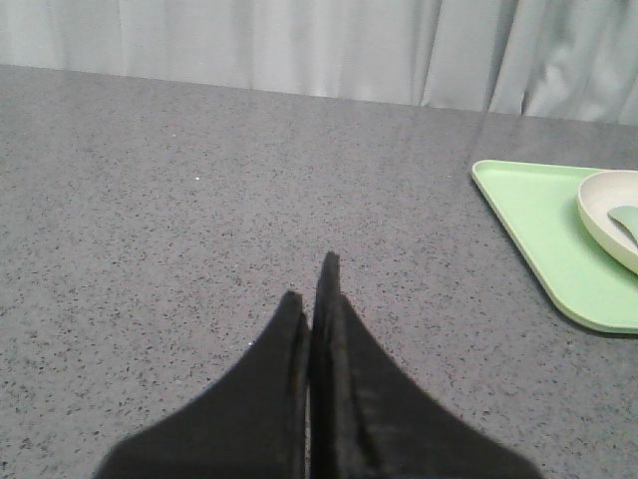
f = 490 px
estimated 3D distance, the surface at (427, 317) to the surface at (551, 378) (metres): 0.09
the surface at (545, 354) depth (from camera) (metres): 0.35
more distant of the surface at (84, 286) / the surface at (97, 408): surface at (84, 286)
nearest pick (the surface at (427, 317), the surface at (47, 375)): surface at (47, 375)
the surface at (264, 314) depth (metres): 0.35
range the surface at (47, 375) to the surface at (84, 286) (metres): 0.08
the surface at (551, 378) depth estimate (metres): 0.33
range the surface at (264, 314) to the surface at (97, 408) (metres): 0.12
